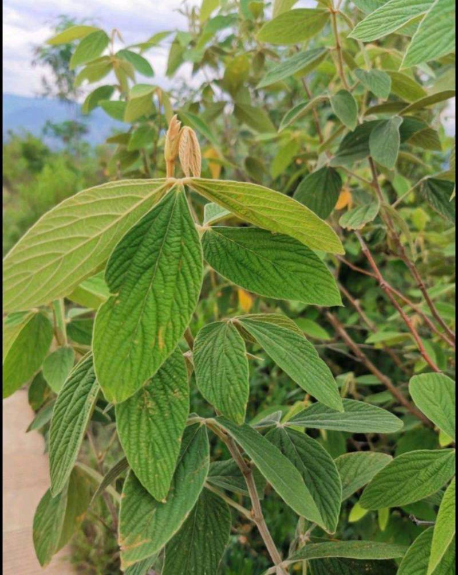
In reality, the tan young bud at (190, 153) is 1 cm wide.
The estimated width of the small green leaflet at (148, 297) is 4 cm.
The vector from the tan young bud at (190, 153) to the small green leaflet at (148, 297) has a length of 7 cm.
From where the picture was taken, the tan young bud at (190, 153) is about 38 cm away.
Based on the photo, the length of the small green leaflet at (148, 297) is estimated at 9 cm.
